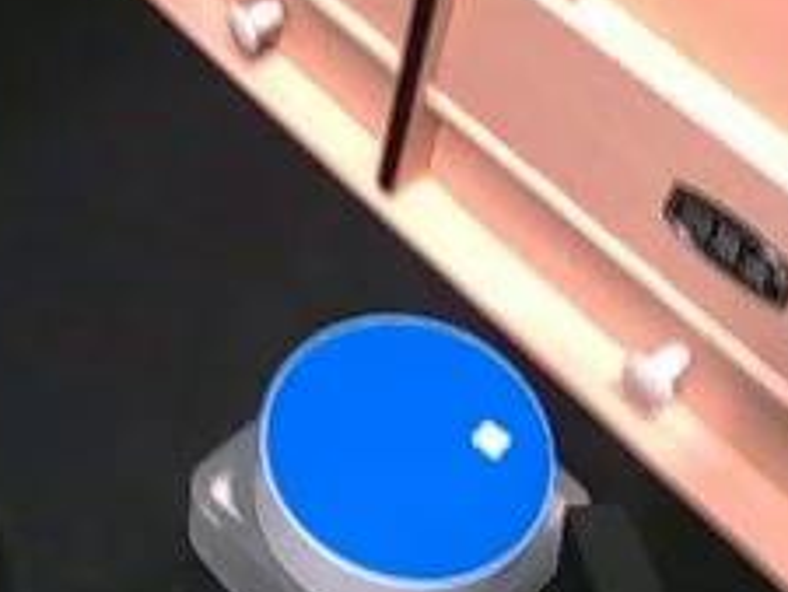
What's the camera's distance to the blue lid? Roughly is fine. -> Around 25cm.
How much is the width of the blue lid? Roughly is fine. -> Around 5cm.
